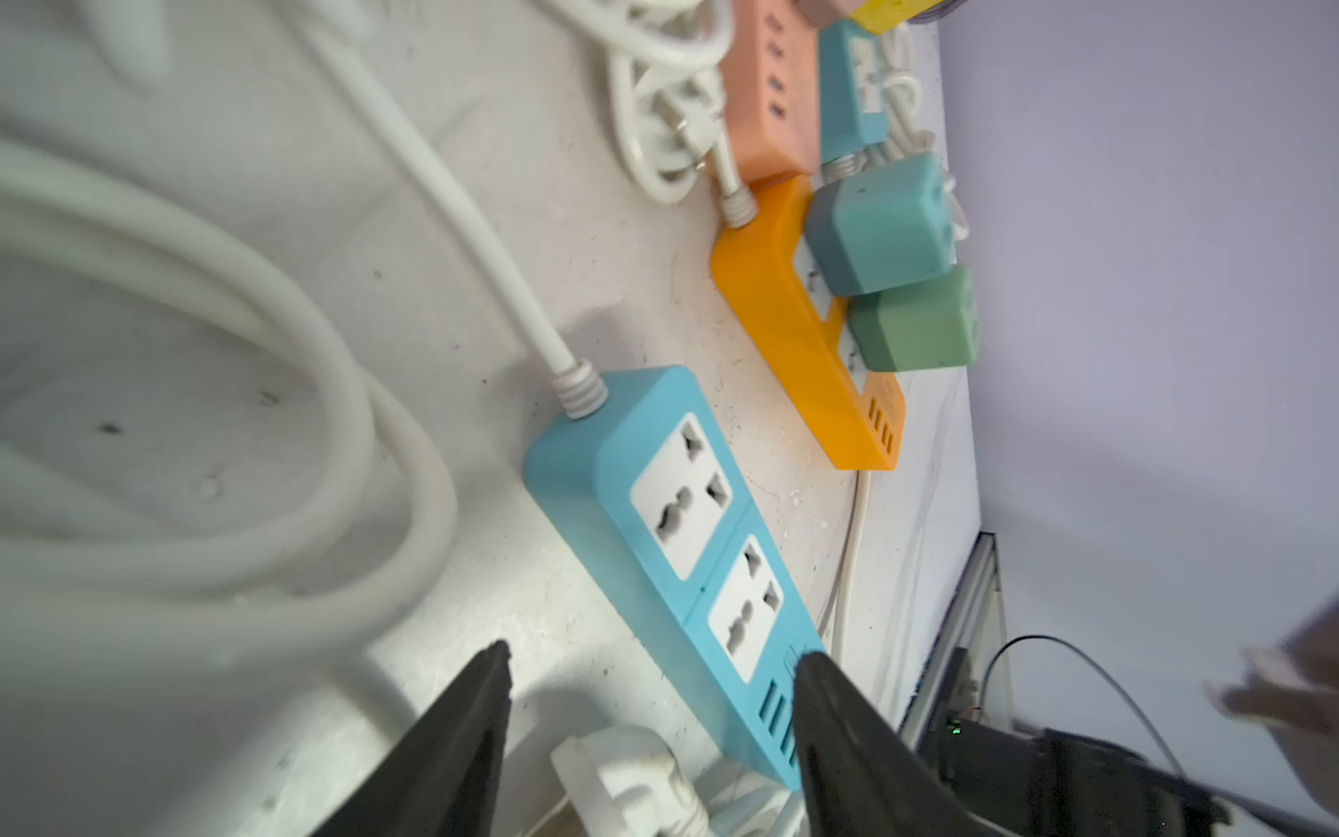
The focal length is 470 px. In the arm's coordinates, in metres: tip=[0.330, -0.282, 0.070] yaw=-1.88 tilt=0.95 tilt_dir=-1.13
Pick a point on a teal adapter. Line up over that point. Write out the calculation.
Teal adapter: pixel (634, 480)
Spot straight below the gripper: (522, 619)
Error right in the image ≈ 0.014 m
Error up in the image ≈ 0.037 m
Image right, in the arm's axes = (cos(yaw), sin(yaw)) = (cos(-1.88), sin(-1.88)) = (-0.304, -0.953)
Image up, in the arm's axes = (-sin(yaw), cos(yaw)) = (0.953, -0.304)
Move = error right × image right + error up × image up = 0.014 × (-0.304, -0.953) + 0.037 × (0.953, -0.304) = (0.031, -0.025) m
Goal = tip + move = (0.330, -0.282) + (0.031, -0.025) = (0.361, -0.307) m
Length of the move = √(0.031² + (-0.025)²) = 0.040 m
Lined up before moving (within 0.02 m)? 0.040 ≥ 0.02, so no
